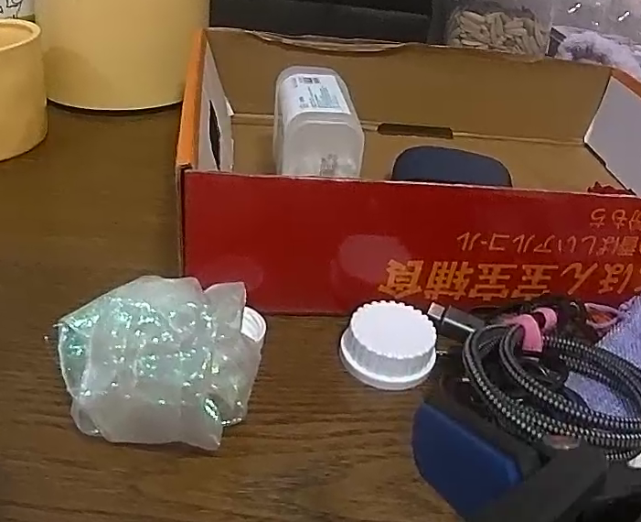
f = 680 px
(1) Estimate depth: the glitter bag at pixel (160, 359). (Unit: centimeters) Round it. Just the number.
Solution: 20
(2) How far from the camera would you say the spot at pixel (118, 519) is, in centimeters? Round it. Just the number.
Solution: 21
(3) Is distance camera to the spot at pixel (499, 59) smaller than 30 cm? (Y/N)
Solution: N.
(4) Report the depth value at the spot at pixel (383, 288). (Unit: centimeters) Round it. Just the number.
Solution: 30
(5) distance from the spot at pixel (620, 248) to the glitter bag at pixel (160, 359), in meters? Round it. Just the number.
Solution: 0.22
